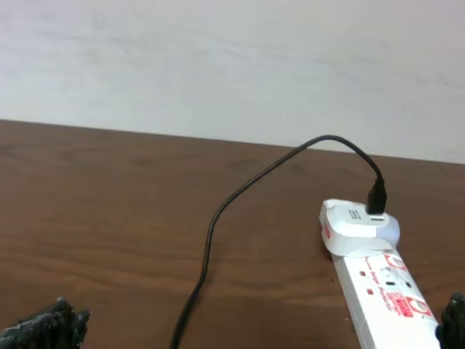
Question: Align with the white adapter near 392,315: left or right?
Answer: Right.

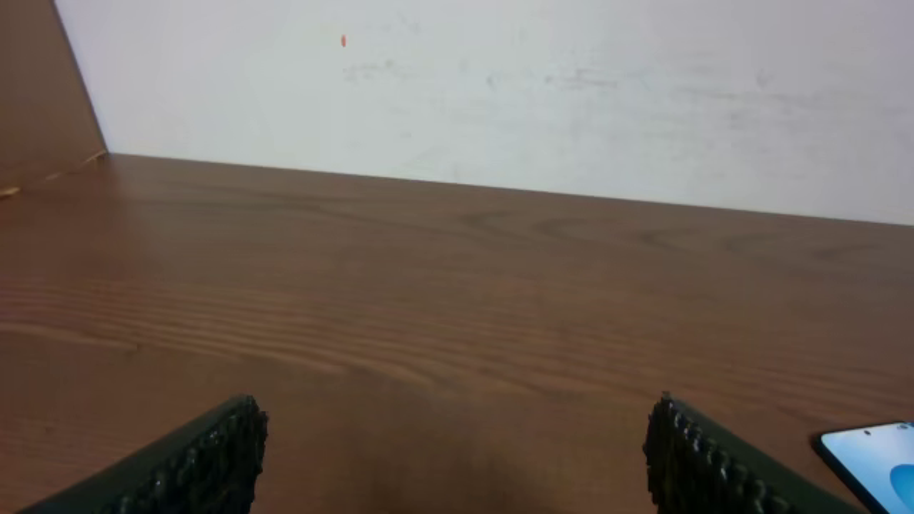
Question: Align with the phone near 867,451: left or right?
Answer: Right.

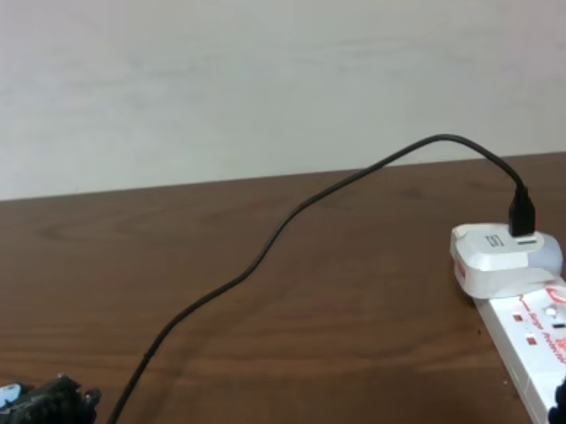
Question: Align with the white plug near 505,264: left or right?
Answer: Right.

